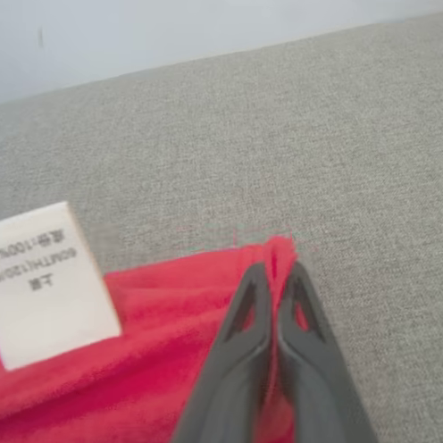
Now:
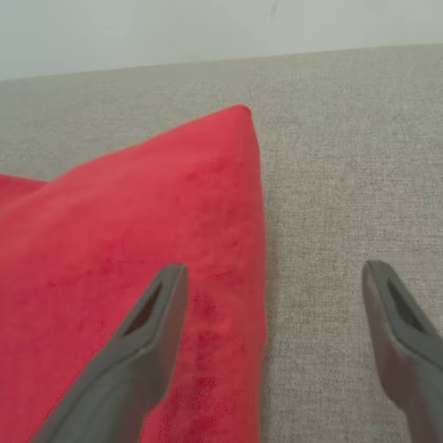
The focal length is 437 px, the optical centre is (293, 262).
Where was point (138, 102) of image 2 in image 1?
out of view
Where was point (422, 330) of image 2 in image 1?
on the gripper
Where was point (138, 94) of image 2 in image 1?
out of view
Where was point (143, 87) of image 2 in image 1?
out of view
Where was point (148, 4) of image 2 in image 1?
out of view
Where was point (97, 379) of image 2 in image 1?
on the gripper
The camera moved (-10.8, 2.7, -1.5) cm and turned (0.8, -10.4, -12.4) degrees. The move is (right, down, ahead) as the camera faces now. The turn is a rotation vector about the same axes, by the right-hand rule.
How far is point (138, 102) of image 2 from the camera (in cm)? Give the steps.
In image 1: out of view, so can't triangulate
Depth: about 30.5 cm
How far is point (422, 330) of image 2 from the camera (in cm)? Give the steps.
In image 1: it moves with the camera, so can't triangulate
Depth: about 8.9 cm
